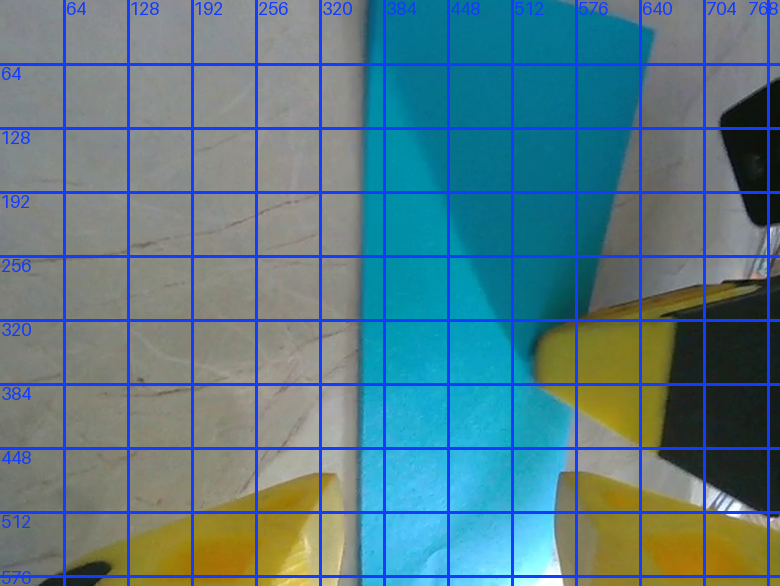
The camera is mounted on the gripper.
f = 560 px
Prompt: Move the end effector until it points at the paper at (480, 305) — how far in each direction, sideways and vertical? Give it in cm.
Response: right: 0.8 cm, then up: 1.0 cm

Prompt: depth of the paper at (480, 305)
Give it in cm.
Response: ~13.5 cm

